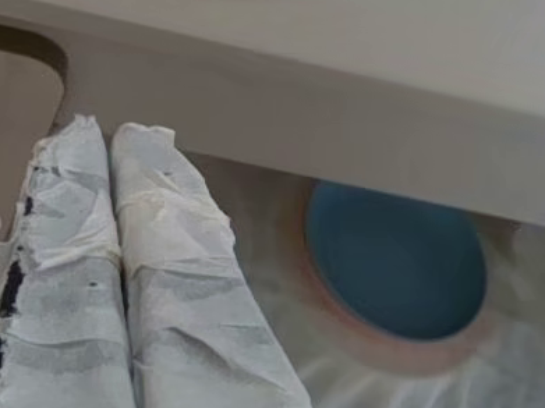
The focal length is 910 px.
Operator: Work out whether the spot at (x=298, y=270) or the spot at (x=186, y=109) is the more distant one.
Robot: The spot at (x=298, y=270).
Operator: Out of the spot at (x=501, y=198) and the spot at (x=262, y=114), which is closer in?
Robot: The spot at (x=262, y=114).
Operator: At what distance from the camera does the spot at (x=357, y=45) appear? Roughly is fine.
Robot: 444 mm.
